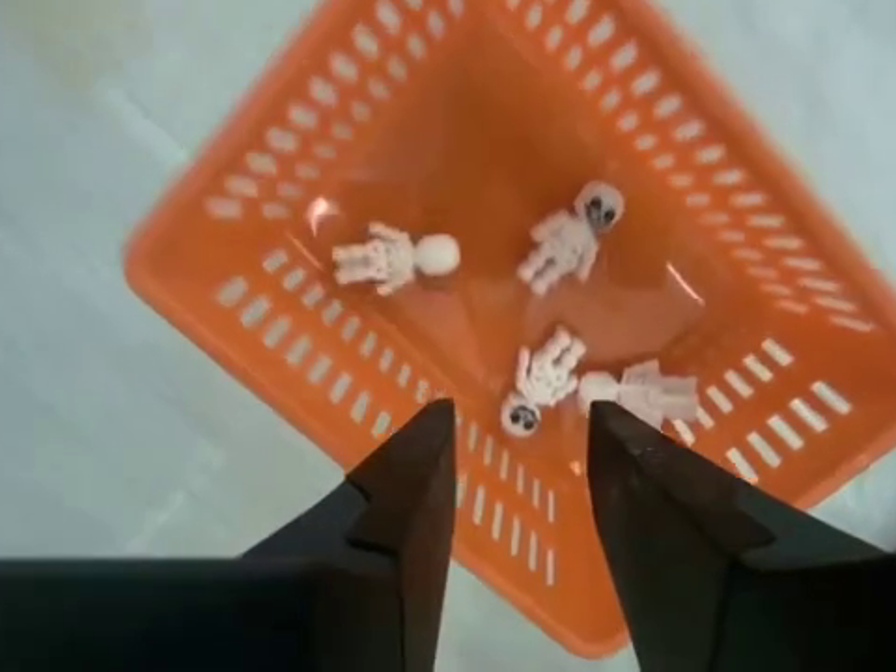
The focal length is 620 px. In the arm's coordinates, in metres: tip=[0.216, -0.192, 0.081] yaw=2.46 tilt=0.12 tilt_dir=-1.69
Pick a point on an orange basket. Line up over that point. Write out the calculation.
Orange basket: pixel (441, 111)
Going straight down, the gripper lands at: (528, 328)
Error right in the image ≈ -0.026 m
Error up in the image ≈ 0.062 m
Image right, in the arm's axes = (cos(yaw), sin(yaw)) = (cos(2.46), sin(2.46)) = (-0.777, 0.630)
Image up, in the arm's axes = (-sin(yaw), cos(yaw)) = (-0.630, -0.777)
Move = error right × image right + error up × image up = -0.026 × (-0.777, 0.630) + 0.062 × (-0.630, -0.777) = (-0.019, -0.065) m
Goal = tip + move = (0.216, -0.192) + (-0.019, -0.065) = (0.197, -0.257) m
Length of the move = √((-0.019)² + (-0.065)²) = 0.068 m
Lined up to begin with (within 0.02 m)? 0.068 ≥ 0.02, so no
